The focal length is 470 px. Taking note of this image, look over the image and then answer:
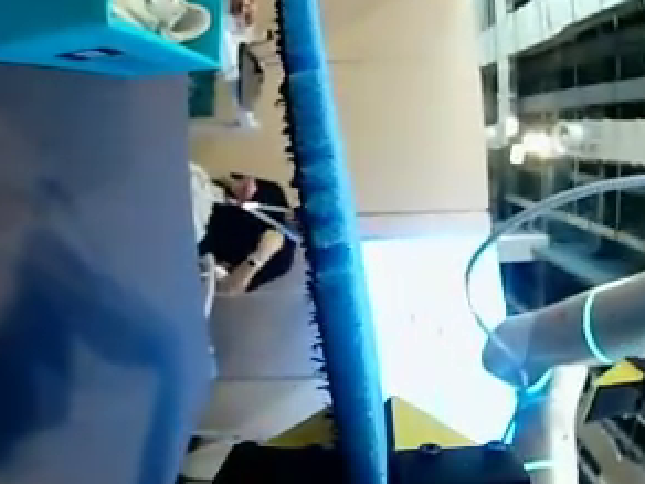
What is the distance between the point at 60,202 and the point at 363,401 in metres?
0.470

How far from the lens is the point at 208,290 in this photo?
150.5 centimetres

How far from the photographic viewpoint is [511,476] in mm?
74

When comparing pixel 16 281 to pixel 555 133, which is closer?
pixel 16 281

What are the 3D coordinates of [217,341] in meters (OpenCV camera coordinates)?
(-0.525, 0.492, 2.251)

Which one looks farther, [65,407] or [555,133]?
[555,133]

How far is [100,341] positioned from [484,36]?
7419 mm

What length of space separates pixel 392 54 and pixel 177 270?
75.27 inches

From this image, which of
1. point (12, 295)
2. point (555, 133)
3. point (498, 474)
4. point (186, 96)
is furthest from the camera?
point (555, 133)

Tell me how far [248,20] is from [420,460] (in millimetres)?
1702

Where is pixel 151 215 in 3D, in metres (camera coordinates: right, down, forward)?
(-0.278, -0.040, 0.721)

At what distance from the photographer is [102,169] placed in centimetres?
54.3

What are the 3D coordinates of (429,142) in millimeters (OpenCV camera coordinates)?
(551, -516, 2344)

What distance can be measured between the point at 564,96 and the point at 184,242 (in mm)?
5984

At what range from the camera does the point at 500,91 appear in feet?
21.409

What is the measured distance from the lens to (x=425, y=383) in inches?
73.97

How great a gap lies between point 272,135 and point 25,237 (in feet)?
6.481

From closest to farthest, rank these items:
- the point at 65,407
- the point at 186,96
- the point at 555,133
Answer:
the point at 65,407
the point at 186,96
the point at 555,133

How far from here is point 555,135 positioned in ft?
18.622

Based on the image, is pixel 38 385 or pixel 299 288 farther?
pixel 299 288

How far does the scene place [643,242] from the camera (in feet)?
14.816

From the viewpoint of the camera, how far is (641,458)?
14.194 ft

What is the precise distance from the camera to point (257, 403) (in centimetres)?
227.8
